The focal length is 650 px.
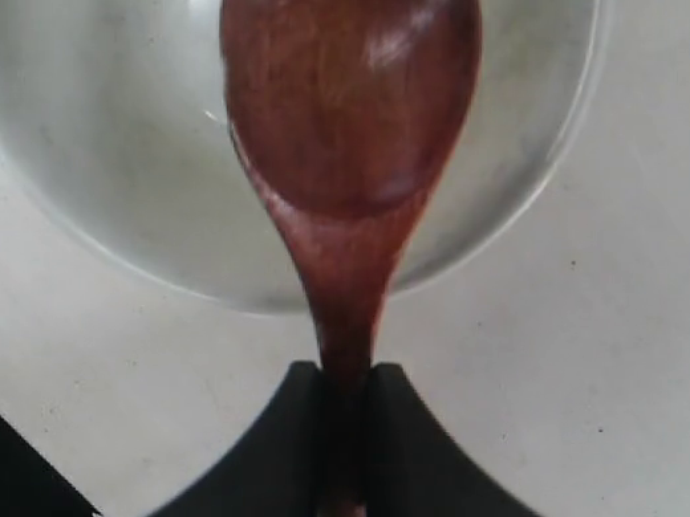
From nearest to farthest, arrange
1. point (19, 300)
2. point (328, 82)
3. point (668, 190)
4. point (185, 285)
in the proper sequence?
point (328, 82), point (185, 285), point (668, 190), point (19, 300)

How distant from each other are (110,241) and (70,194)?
0.014 metres

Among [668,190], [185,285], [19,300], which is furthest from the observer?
[19,300]

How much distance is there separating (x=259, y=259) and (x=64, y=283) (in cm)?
8.1

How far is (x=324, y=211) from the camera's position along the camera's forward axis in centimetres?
10.4

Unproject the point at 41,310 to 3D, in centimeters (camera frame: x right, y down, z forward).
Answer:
(-9.9, 1.7, 21.3)

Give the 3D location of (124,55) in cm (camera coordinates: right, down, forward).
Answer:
(-5.6, -5.1, 16.4)

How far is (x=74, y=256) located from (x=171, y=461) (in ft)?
0.274

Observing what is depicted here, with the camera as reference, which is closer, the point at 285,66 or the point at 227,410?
the point at 285,66

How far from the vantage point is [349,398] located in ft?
0.335

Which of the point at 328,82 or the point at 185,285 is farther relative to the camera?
the point at 185,285

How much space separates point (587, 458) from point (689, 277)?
69 mm

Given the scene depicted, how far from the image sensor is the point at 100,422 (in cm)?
23.1

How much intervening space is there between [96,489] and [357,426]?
0.608 ft

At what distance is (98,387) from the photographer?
22.5 centimetres

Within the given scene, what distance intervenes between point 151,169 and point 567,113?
0.329ft

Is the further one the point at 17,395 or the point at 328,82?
the point at 17,395

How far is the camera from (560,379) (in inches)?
8.19

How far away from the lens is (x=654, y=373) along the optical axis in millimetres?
204

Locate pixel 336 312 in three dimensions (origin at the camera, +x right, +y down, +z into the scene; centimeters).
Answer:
(-0.1, 0.9, 10.8)

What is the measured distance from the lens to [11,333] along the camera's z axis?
0.219 metres

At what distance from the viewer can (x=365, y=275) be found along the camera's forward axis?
10.7 cm

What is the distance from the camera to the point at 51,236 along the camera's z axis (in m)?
0.201
